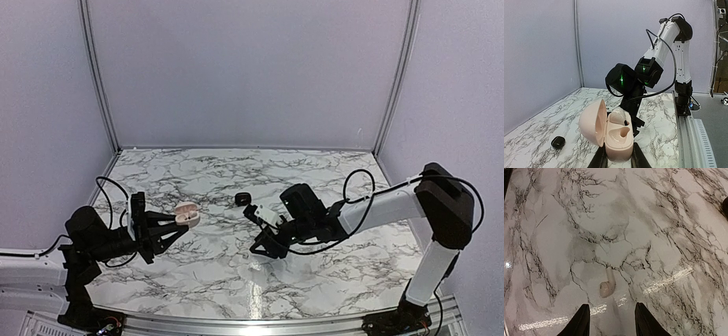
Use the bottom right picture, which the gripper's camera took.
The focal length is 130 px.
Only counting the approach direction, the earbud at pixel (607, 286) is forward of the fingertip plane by 4.5 centimeters.
